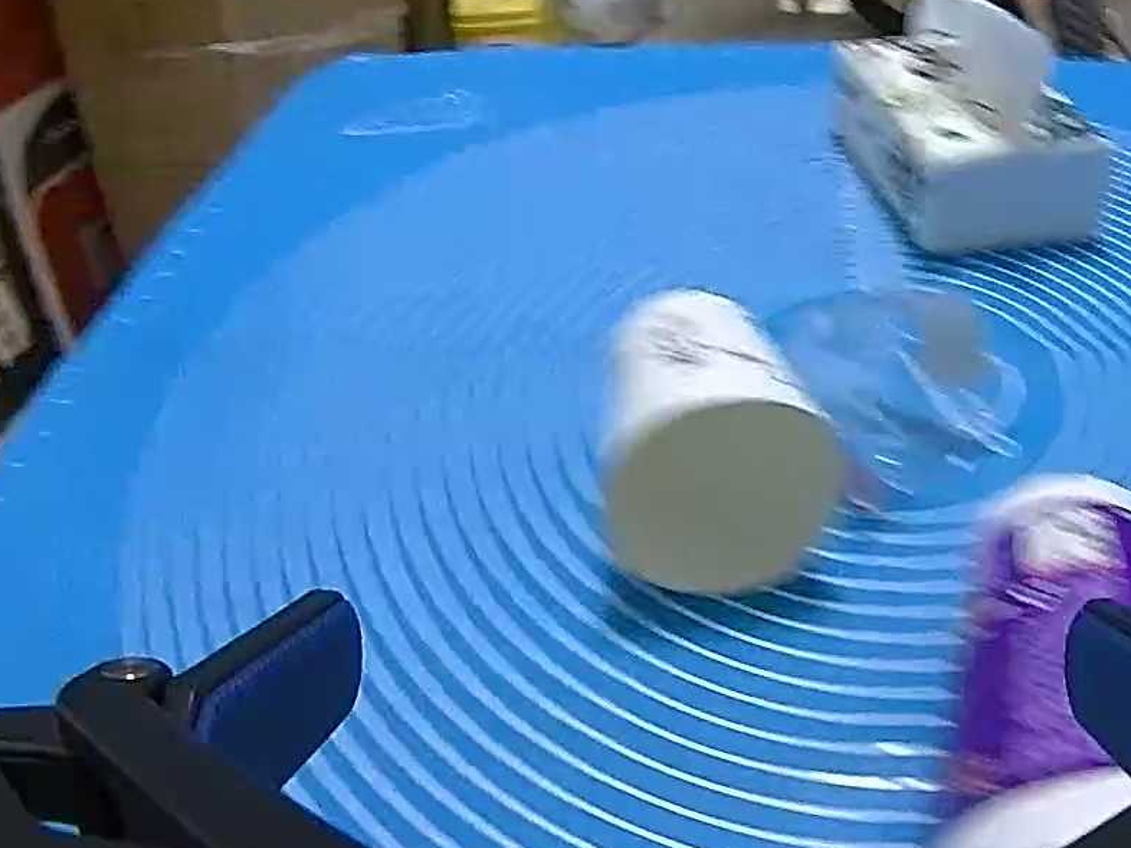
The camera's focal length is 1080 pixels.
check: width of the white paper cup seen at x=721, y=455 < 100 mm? yes
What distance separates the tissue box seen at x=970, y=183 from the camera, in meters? It's 0.435 m away.
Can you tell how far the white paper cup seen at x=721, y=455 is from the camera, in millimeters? Roughly 282 mm.
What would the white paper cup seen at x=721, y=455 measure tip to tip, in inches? Roughly 3.6 in at its longest.
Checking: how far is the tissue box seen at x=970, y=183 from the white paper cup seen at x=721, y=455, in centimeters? Somewhere around 20.8 cm.
